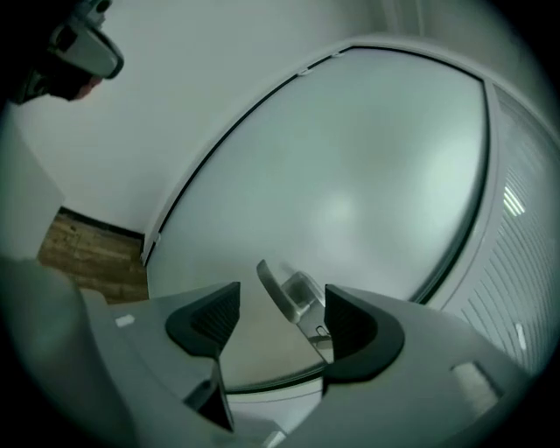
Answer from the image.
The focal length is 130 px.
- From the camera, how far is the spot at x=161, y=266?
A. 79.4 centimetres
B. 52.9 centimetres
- B. 52.9 centimetres
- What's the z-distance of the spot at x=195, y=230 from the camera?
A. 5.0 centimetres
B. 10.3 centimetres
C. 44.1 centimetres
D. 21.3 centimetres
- C. 44.1 centimetres
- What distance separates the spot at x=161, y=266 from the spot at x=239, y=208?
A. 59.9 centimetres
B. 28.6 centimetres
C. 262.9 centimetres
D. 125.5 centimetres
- A. 59.9 centimetres
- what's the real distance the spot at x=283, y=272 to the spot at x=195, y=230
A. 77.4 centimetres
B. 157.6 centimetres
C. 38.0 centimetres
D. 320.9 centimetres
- C. 38.0 centimetres
